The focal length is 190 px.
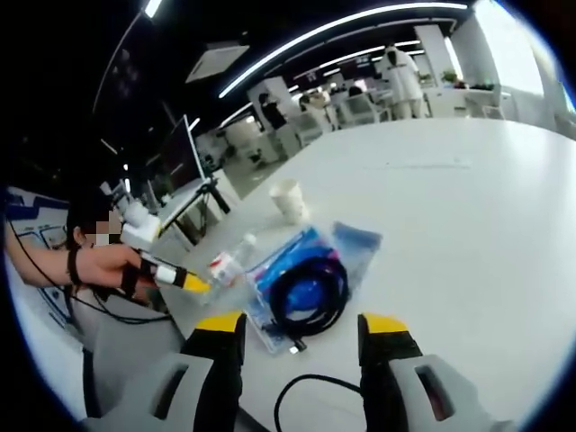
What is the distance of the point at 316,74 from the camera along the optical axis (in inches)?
103.43

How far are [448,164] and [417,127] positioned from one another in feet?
1.363

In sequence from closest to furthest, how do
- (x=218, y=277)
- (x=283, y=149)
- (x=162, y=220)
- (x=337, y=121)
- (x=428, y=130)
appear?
1. (x=218, y=277)
2. (x=162, y=220)
3. (x=428, y=130)
4. (x=337, y=121)
5. (x=283, y=149)

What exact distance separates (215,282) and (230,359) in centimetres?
27.7

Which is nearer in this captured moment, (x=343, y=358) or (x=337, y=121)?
(x=343, y=358)

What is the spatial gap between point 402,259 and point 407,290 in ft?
0.163

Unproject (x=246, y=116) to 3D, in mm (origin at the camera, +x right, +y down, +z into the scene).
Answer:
(-1267, -2697, 4070)

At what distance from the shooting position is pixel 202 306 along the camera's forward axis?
1.056 ft

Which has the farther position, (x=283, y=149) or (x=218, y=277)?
(x=283, y=149)

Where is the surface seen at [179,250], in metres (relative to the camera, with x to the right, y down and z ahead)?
(-0.961, 0.210, 1.338)

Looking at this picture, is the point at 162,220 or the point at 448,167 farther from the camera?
the point at 162,220

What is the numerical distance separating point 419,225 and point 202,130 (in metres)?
5.125

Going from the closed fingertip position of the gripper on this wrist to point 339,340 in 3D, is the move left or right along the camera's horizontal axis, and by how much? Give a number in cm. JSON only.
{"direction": "right", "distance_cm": 3.7}

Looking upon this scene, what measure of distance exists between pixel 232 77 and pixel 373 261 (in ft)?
16.104

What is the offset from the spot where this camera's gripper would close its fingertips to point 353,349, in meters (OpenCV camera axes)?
(0.050, 0.080, 0.041)

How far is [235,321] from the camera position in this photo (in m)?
0.091

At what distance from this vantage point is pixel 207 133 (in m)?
4.051

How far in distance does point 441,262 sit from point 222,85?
5123 millimetres

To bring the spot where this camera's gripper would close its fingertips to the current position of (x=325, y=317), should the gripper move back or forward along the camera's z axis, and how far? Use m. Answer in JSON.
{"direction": "forward", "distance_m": 0.068}

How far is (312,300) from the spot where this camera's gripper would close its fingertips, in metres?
0.115

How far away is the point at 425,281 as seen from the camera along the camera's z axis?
0.190 meters

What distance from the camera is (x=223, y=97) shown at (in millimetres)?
3735

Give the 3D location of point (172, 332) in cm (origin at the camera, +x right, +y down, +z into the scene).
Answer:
(-26.6, 22.9, 29.3)

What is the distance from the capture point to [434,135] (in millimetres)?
497

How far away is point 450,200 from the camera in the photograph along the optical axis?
263 millimetres

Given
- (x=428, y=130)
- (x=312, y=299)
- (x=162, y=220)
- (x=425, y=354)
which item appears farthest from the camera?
(x=428, y=130)

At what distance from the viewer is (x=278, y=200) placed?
1.232 feet
